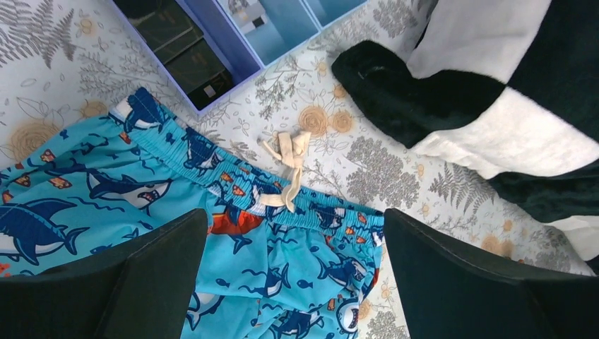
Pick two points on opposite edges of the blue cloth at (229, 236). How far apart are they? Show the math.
Real span ≈ 38.0 cm
Edges: (21, 162), (371, 287)
Span in pixels = √((371 − 21)² + (287 − 162)²) = 372 px
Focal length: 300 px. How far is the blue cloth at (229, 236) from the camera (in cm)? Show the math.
Distance = focal length × real span / span in pixels = 300 × 38.0 / 372 = 30.6 cm
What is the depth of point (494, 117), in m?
0.300
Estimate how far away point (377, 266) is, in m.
0.384
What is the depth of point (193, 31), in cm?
30.0
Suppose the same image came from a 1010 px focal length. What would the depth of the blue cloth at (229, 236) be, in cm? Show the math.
Distance = focal length × real span / span in pixels = 1010 × 38.0 / 372 = 103.2 cm
